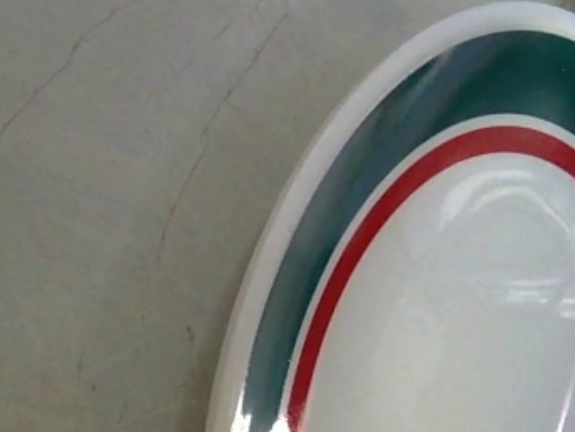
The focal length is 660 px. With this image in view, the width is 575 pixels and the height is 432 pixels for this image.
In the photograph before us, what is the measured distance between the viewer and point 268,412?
9.4 centimetres

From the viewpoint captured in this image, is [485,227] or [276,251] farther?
[485,227]

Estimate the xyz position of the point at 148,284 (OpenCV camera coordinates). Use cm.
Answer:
(-2.0, 1.0, 9.6)

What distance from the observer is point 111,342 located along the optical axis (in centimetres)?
9.1

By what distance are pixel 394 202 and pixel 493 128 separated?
33mm

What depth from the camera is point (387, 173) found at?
0.115 metres

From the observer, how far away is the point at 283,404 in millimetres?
99

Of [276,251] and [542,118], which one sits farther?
[542,118]

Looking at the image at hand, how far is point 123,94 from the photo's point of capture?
96mm

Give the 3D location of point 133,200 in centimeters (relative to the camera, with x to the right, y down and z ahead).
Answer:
(-2.2, -0.2, 9.5)

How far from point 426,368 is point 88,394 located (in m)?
0.067

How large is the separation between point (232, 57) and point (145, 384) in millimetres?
53

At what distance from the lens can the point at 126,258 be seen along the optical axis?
0.094 metres

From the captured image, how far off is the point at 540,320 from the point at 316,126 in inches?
2.93

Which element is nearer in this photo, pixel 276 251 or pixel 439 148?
pixel 276 251

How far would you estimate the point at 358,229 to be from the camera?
11.3cm

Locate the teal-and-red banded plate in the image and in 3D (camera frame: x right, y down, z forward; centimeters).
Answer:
[480, 379], at (4.0, 3.4, 13.8)

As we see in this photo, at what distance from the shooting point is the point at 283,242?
0.090m
